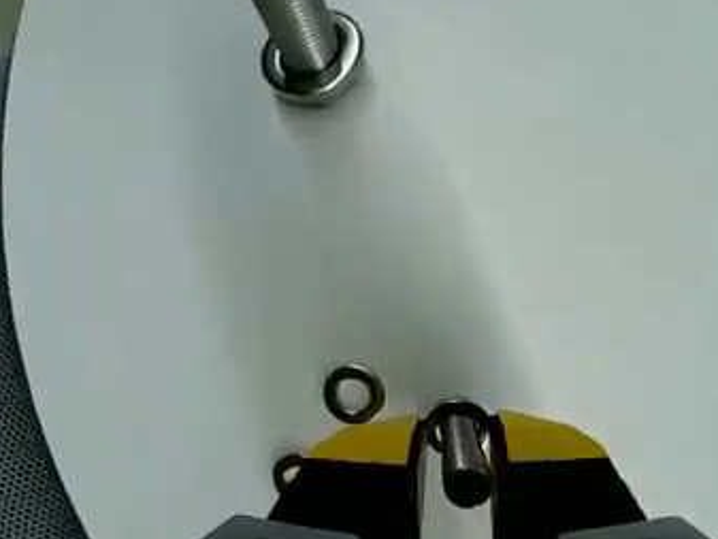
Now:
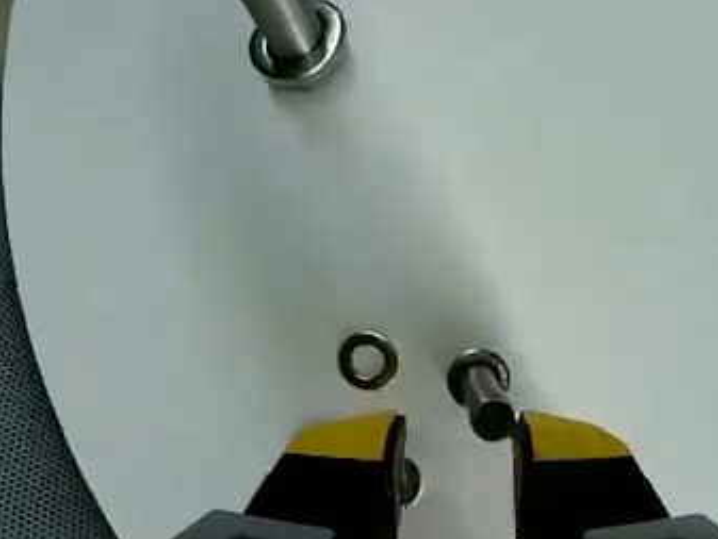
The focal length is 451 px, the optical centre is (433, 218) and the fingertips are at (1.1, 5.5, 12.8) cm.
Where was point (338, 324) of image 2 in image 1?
[325, 355]
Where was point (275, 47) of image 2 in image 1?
[289, 60]
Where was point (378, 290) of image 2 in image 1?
[373, 322]
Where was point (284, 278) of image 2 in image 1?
[277, 301]
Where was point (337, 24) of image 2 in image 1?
[355, 40]
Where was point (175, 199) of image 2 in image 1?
[174, 206]
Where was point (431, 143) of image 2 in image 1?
[444, 173]
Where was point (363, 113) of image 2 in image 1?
[378, 135]
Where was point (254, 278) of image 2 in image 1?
[246, 297]
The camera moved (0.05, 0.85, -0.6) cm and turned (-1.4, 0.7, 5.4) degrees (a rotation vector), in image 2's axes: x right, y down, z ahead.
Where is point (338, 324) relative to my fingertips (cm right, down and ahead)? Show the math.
Same point in image 1: (325, 355)
Lens distortion: too large to triangulate
Estimated depth ≈ 14.7 cm
Right of the camera ≈ -3.2 cm
Down from the camera ≈ 3.6 cm
From the fingertips = (right, down, depth) - fingertips = (-3.2, 3.6, 14.7) - (1.1, 5.5, 12.8) = (-4.3, -1.9, 1.9) cm
Is that point where the fingertips would close? no
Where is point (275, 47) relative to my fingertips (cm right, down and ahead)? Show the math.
Same point in image 1: (289, 60)
Lens distortion: too large to triangulate
Estimated depth ≈ 14.4 cm
Right of the camera ≈ -5.6 cm
Down from the camera ≈ -6.0 cm
From the fingertips = (right, down, depth) - fingertips = (-5.6, -6.0, 14.4) - (1.1, 5.5, 12.8) = (-6.7, -11.5, 1.6) cm
Is that point where the fingertips would close? no
